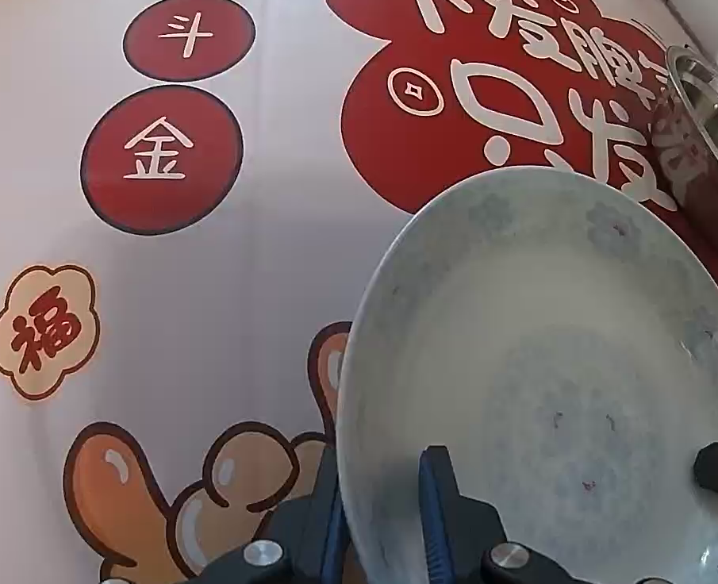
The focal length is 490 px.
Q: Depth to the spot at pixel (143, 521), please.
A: 107mm
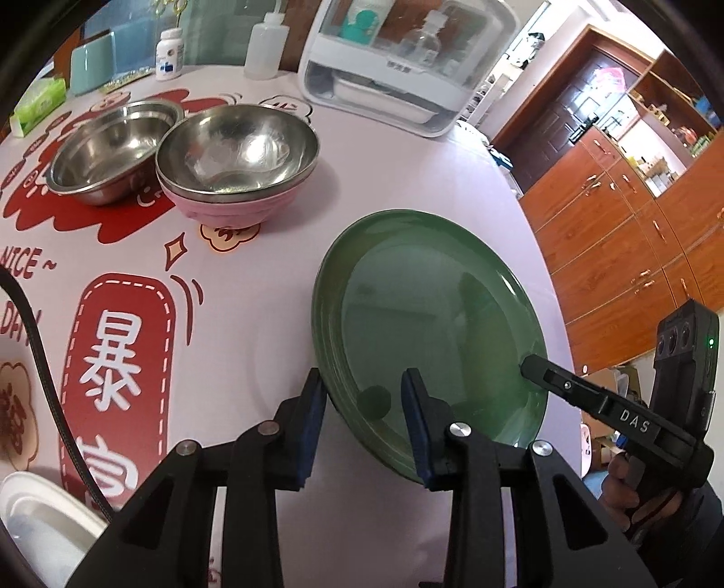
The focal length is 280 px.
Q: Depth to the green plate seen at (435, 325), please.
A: 174mm
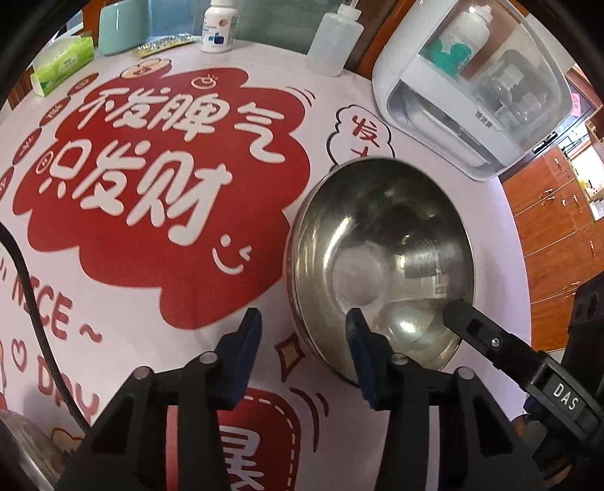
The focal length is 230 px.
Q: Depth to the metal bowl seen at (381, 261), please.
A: 152mm
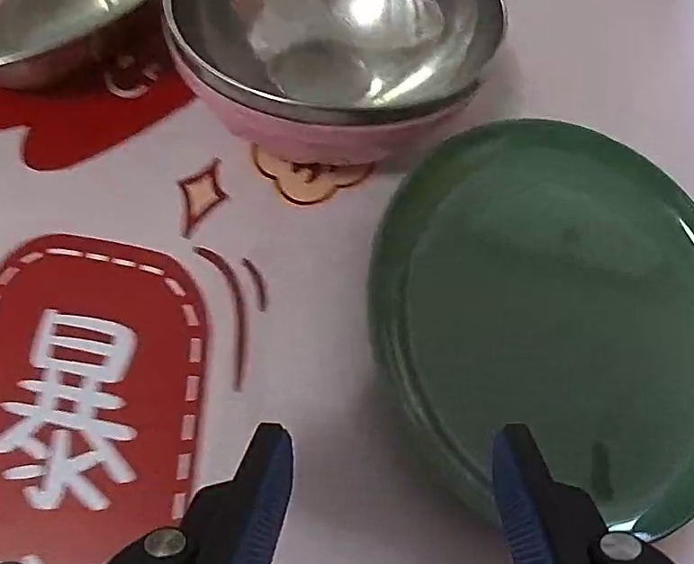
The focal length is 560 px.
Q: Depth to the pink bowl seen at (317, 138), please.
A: 168mm
